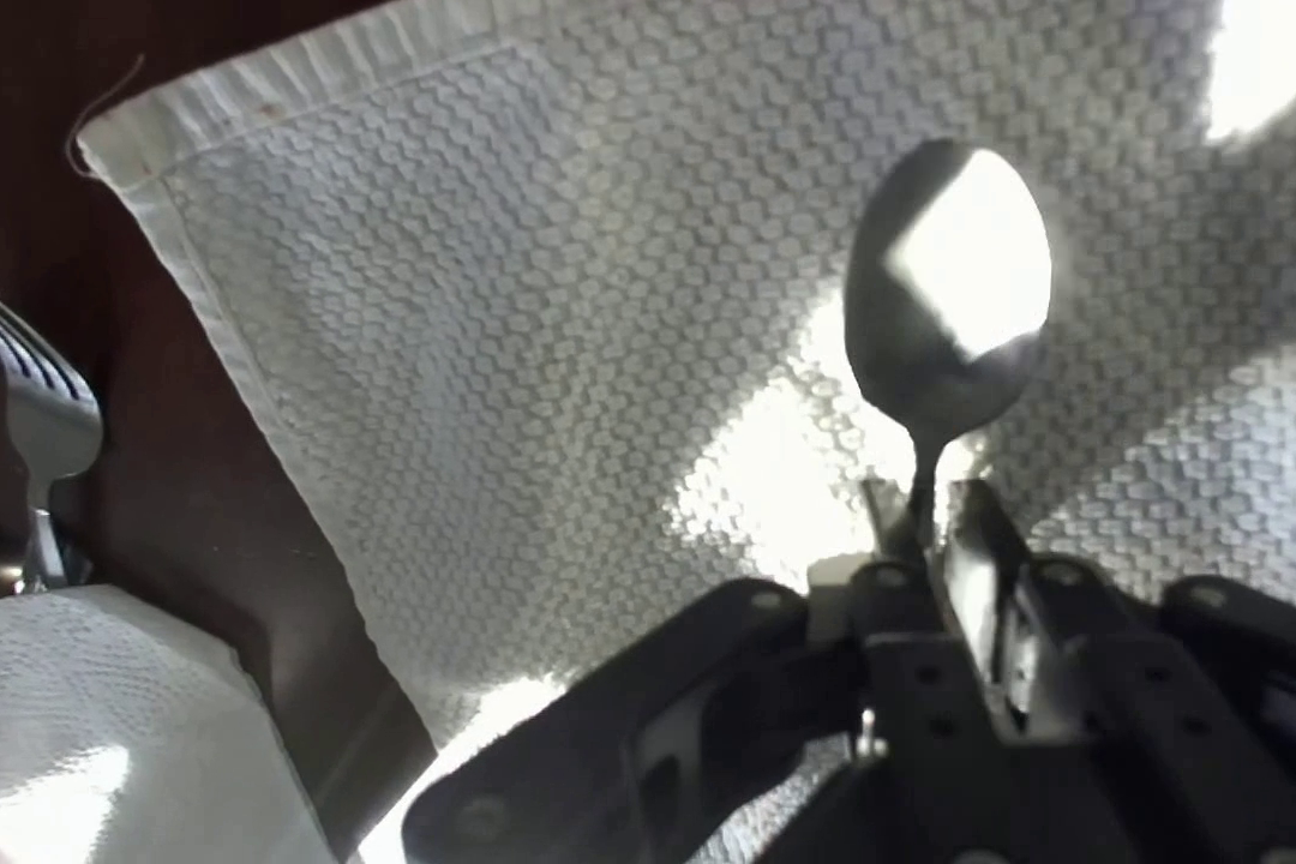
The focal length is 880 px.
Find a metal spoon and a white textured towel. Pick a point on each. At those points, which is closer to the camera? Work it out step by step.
Metal spoon: pixel (953, 349), depth ≈ 14.0 cm
White textured towel: pixel (497, 264), depth ≈ 17.1 cm
Depths: 14.0 < 17.1
Closer to the camera: metal spoon
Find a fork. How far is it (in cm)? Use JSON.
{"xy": [53, 425], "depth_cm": 22.3}
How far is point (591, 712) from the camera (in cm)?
9.8
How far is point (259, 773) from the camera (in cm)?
27.1
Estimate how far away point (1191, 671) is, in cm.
9.8
